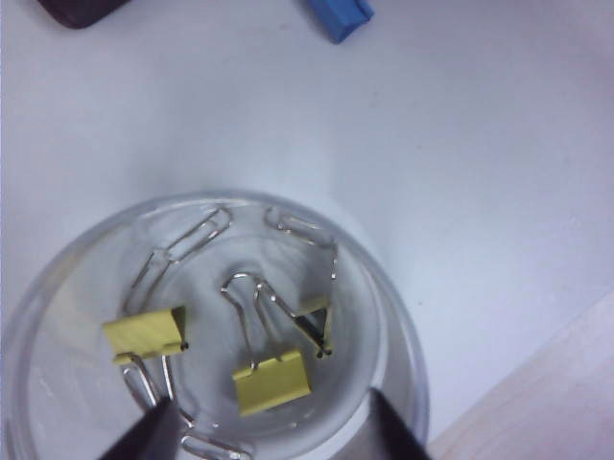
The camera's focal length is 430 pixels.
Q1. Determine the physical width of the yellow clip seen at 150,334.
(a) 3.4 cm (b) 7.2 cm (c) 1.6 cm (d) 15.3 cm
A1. c

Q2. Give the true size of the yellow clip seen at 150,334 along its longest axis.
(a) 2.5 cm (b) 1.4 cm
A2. a

